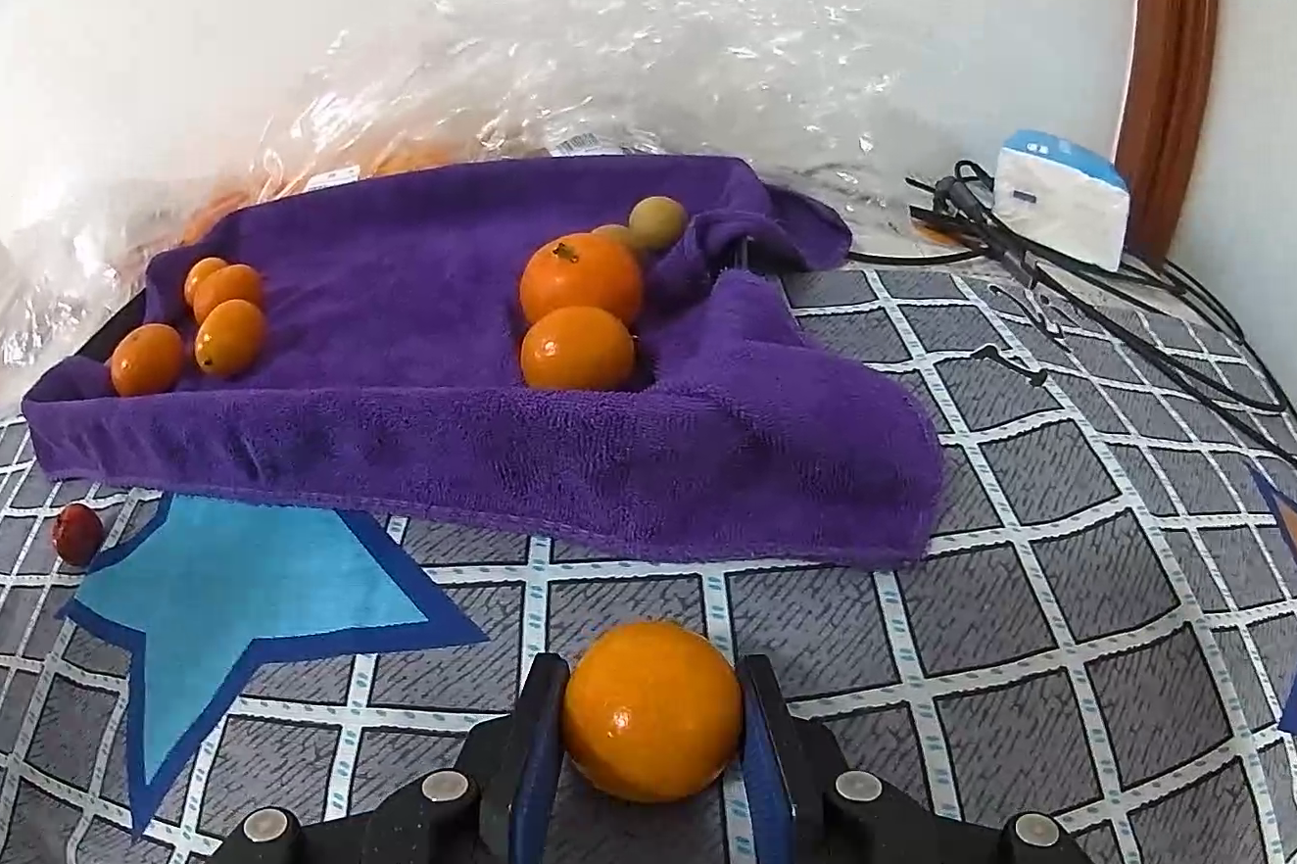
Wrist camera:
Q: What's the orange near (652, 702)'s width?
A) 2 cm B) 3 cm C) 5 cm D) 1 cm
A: B)
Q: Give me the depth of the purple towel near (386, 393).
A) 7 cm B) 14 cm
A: B)
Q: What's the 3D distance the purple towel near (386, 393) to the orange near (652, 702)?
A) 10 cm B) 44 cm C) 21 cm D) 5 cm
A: A)
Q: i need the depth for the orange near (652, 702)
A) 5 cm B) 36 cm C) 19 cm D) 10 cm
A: D)
